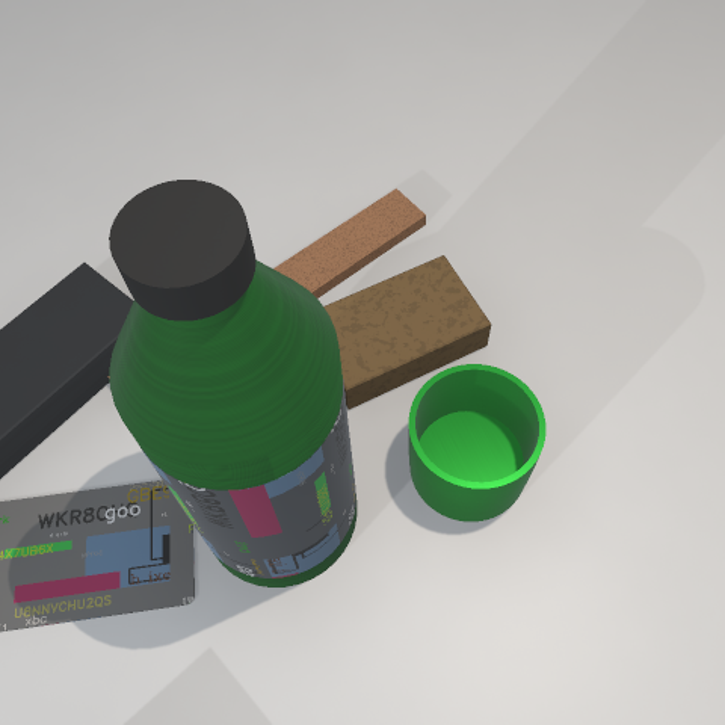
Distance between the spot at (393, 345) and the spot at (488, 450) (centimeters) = 6.1
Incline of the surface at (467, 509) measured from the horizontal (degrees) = 88
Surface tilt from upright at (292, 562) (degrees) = 0
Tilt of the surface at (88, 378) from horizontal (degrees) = 90
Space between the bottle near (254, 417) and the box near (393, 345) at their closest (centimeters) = 2.2
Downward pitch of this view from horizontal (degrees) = 61
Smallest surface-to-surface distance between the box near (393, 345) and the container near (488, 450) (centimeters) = 2.1
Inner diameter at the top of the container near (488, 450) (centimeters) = 4.8
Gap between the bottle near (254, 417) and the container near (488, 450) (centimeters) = 2.3
